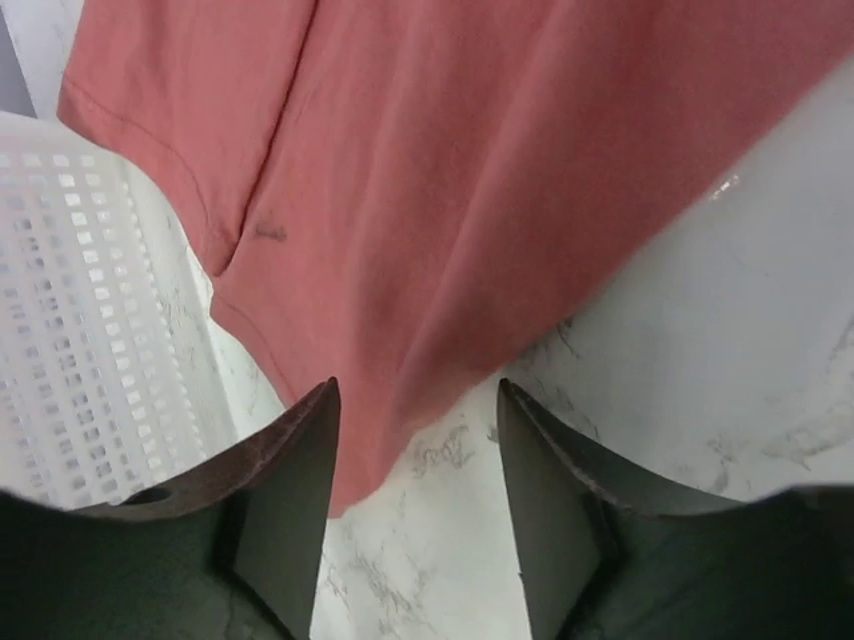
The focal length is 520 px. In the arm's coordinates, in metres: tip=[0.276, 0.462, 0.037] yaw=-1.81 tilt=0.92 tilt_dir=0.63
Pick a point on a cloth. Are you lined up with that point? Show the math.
Cloth: pixel (375, 167)
Where the gripper would land if it went straight down: (425, 390)
Error right in the image ≈ -0.023 m
Error up in the image ≈ 0.061 m
Image right, in the arm's axes = (cos(yaw), sin(yaw)) = (cos(-1.81), sin(-1.81)) = (-0.237, -0.972)
Image up, in the arm's axes = (-sin(yaw), cos(yaw)) = (0.972, -0.237)
Move = error right × image right + error up × image up = -0.023 × (-0.237, -0.972) + 0.061 × (0.972, -0.237) = (0.065, 0.008) m
Goal = tip + move = (0.276, 0.462) + (0.065, 0.008) = (0.341, 0.470) m
Distance to move = √(0.065² + 0.008²) = 0.065 m
Lined up (within 0.02 m)? 0.065 ≥ 0.02, so no
